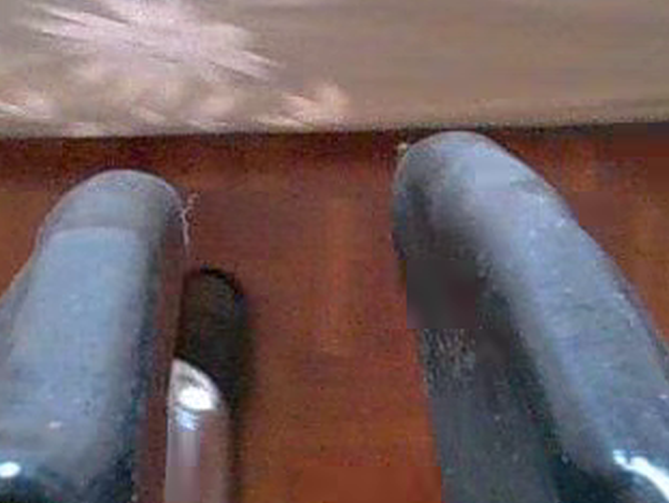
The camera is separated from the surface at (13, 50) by 0.368 m.
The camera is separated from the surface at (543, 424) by 0.062 m.
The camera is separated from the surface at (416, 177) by 0.091 m.
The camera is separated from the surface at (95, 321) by 0.063 m.
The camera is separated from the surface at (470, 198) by 0.080 m.
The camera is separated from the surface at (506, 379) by 0.068 m.
